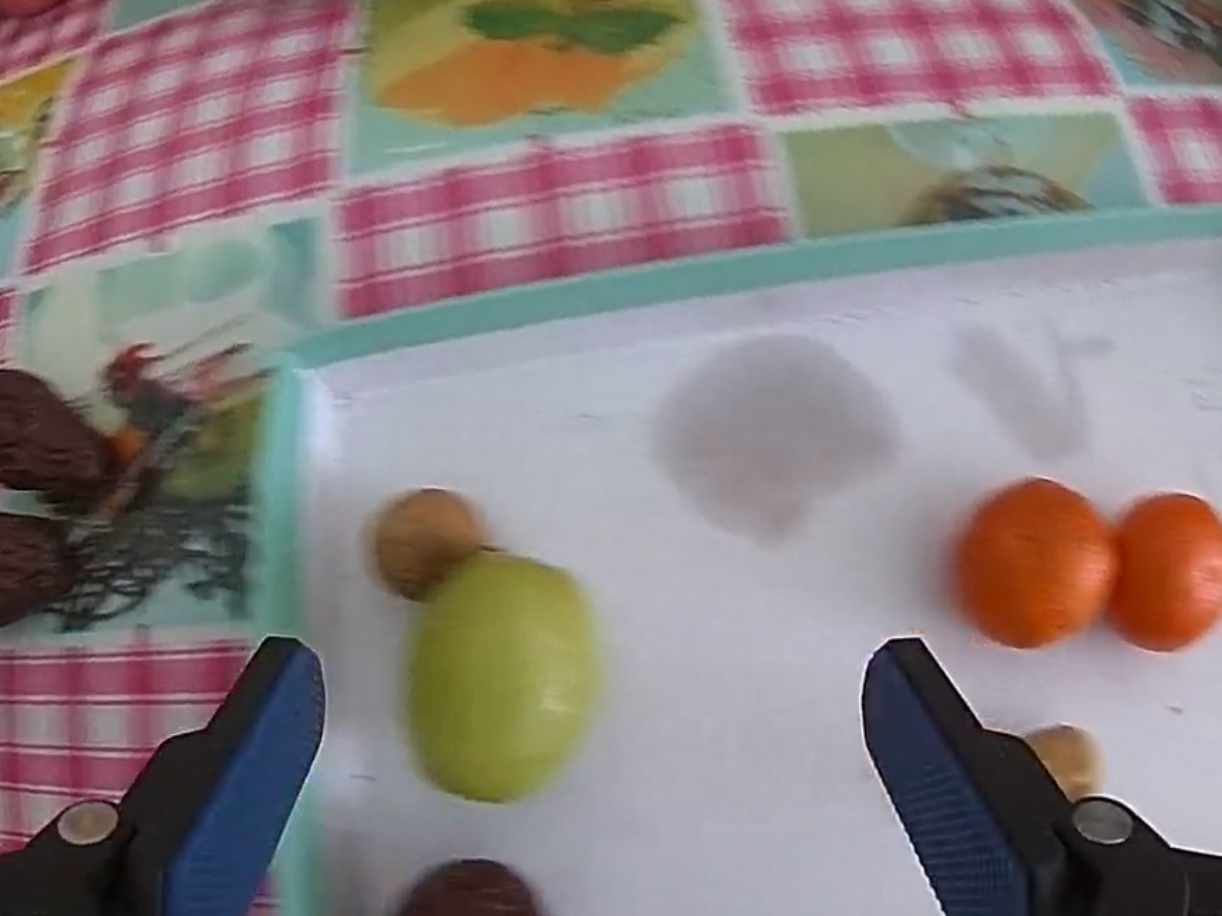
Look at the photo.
> Is the green fruit at 502,665 too wide for a parallel gripper with a 10 mm stroke?
yes
> which way does the green fruit at 502,665 need to move to get to the orange fruit at 1035,552? left or right?
right
